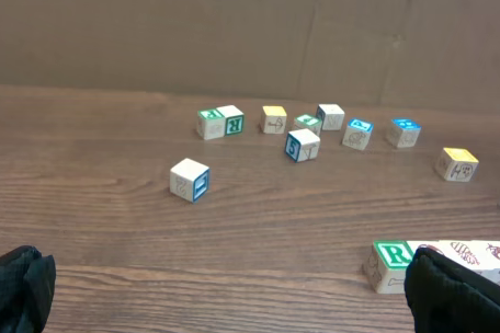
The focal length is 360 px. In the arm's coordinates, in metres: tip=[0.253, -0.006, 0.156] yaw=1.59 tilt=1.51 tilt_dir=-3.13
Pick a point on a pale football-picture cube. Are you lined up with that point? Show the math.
Pale football-picture cube: pixel (190, 173)
Where the gripper would land if it went straight down: below the picture
Gap right in the picture ≈ -0.017 m
Gap up in the picture ≈ 0.235 m
Picture right, in the arm's axes = (cos(yaw), sin(yaw)) = (cos(1.59), sin(1.59)) = (-0.019, 1.000)
Picture up, in the arm's axes = (-sin(yaw), cos(yaw)) = (-1.000, -0.019)
Move = gap right * picture right + gap up * picture up = -0.017 * (-0.019, 1.000) + 0.235 * (-1.000, -0.019) = (-0.235, -0.021) m
Target = tip + move = (0.253, -0.006) + (-0.235, -0.021) = (0.018, -0.027) m
Distance to move = sqrt((-0.235)^2 + (-0.021)^2) = 0.236 m
Lined up (within 0.02 m)? 0.236 >= 0.02, so no
